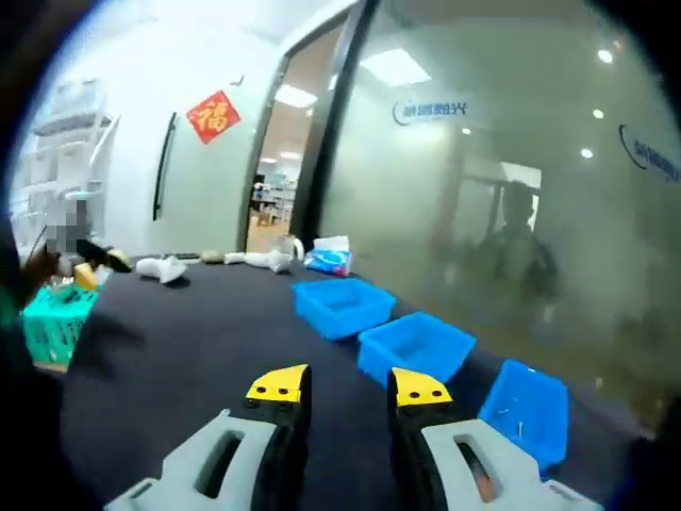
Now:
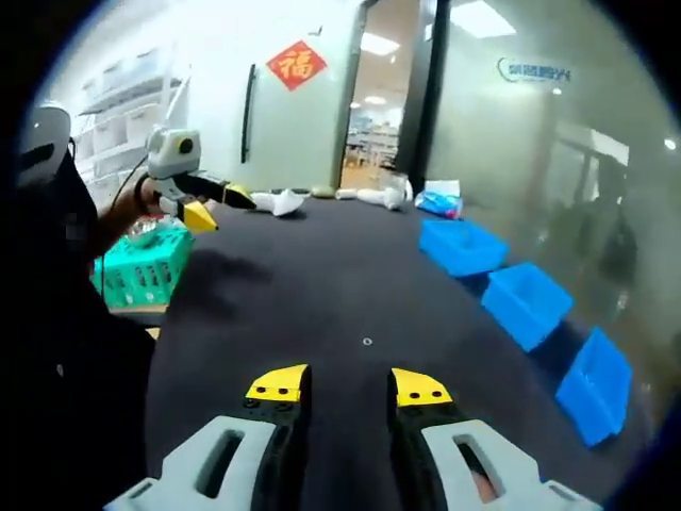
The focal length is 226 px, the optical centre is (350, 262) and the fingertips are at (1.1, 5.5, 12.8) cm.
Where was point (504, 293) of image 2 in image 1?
[380, 352]
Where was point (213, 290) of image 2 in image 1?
[101, 357]
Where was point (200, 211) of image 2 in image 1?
[88, 275]
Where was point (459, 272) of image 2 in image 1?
[335, 334]
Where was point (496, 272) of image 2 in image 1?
[371, 330]
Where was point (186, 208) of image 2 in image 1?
[77, 270]
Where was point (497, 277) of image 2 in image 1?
[369, 337]
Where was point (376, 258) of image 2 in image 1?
[246, 326]
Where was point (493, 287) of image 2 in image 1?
[365, 349]
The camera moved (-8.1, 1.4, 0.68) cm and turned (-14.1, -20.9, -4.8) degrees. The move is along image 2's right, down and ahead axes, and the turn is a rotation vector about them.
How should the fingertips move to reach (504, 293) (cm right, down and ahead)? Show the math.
In image 1: (380, 352)
Lens distortion: too large to triangulate
Depth by eye: about 24.3 cm
Right of the camera: about 20.1 cm
Down from the camera: about 4.0 cm
From the fingertips = (right, down, depth) - fingertips = (20.1, 4.0, 24.3) - (1.1, 5.5, 12.8) = (19.0, -1.5, 11.5) cm
If I closed now, would that point be between the fingertips? no
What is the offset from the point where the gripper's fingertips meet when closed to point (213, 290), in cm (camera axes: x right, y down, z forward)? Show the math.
In image 1: (101, 357)
Lens distortion: too large to triangulate
Depth by eye: about 23.9 cm
Right of the camera: about -16.9 cm
Down from the camera: about 3.4 cm
From the fingertips = (right, down, depth) - fingertips = (-16.9, 3.4, 23.9) - (1.1, 5.5, 12.8) = (-18.0, -2.1, 11.1) cm
If I closed now, would that point be between the fingertips? no
